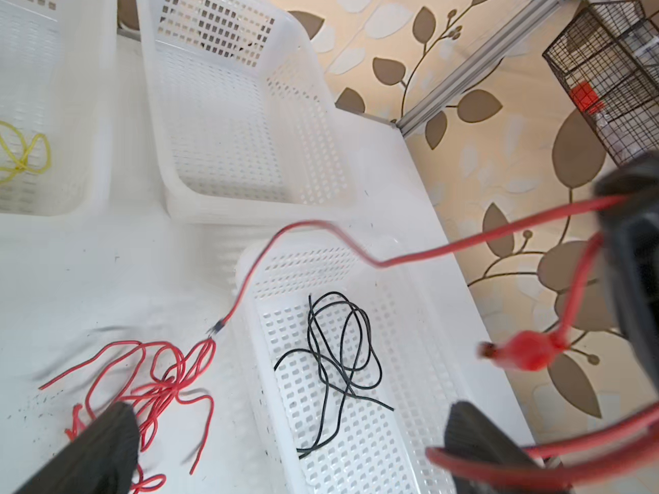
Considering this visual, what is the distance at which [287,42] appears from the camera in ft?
1.748

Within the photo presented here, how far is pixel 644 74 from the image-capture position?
51.7 centimetres

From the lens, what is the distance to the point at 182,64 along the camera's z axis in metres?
0.467

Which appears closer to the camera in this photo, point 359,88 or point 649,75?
point 649,75

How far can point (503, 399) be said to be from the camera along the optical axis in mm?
663

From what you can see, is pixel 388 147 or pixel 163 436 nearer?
pixel 163 436

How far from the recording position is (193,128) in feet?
1.435

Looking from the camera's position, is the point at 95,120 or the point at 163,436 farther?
the point at 163,436

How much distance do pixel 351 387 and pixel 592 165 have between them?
0.580 meters

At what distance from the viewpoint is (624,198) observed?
9.2 centimetres

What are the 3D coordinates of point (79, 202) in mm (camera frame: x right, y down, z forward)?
(-186, -31, 231)

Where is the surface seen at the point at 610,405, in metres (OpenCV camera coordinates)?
(0.476, 0.252, 0.660)

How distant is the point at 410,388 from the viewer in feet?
1.502

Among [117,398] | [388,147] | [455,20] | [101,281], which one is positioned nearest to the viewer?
[117,398]

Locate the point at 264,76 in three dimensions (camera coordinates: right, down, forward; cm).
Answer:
(-11.5, -27.5, 56.4)

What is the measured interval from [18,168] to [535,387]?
0.887 metres

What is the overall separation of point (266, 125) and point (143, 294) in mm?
322

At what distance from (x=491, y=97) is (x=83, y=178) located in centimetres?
80.8

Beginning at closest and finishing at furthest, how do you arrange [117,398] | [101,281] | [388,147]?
[117,398] < [101,281] < [388,147]

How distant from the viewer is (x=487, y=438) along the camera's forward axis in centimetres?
8.4

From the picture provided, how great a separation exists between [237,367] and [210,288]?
85 millimetres

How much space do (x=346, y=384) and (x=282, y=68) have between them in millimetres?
460

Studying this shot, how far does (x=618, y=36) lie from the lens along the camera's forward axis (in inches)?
22.21
